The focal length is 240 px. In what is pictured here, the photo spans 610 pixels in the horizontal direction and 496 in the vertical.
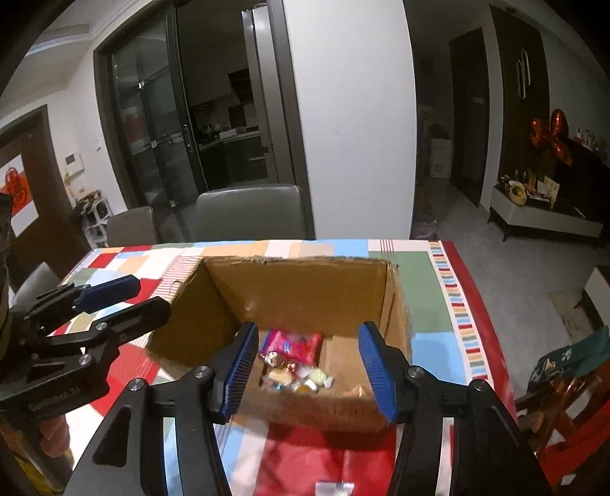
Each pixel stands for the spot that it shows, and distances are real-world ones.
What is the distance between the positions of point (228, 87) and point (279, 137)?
237.2cm

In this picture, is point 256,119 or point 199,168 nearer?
point 199,168

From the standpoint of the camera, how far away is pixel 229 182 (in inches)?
131.25

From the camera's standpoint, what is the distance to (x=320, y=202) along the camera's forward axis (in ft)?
4.32

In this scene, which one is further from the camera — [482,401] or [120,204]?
[120,204]

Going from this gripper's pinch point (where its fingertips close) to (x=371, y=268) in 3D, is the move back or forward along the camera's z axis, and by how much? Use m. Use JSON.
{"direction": "forward", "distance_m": 0.113}

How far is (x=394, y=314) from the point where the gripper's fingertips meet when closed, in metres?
0.12

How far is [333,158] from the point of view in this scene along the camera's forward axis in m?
1.14

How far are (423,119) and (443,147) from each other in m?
0.51

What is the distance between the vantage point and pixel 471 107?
1.75 metres

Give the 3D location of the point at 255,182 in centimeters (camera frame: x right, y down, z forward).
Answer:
(-76.8, -117.4, 322.0)

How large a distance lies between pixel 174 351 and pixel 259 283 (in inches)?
5.21

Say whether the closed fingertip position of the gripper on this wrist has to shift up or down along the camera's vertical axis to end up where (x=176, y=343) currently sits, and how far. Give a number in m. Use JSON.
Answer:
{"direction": "down", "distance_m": 0.053}

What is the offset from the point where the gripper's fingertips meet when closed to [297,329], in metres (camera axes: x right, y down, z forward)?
(-0.016, 0.060, 0.202)

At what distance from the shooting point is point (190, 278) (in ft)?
0.83

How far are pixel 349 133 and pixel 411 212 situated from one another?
0.58 metres

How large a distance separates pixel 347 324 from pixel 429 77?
142.06 inches

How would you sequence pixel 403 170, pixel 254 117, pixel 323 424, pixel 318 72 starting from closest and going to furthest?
pixel 323 424 → pixel 318 72 → pixel 403 170 → pixel 254 117

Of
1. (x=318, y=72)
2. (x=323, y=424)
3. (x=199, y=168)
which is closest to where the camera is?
(x=323, y=424)

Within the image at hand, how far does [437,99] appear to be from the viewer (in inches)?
89.31

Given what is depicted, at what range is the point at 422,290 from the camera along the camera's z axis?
15.40 inches

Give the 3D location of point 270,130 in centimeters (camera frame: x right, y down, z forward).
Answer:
(-23.9, -83.4, 129.9)

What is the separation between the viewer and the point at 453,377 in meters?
0.25

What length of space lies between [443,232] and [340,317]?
188.0 cm

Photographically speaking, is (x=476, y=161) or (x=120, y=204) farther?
(x=476, y=161)

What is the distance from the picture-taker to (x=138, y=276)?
0.54 meters

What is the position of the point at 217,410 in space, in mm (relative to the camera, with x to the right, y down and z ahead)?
(-29, 48, 61)
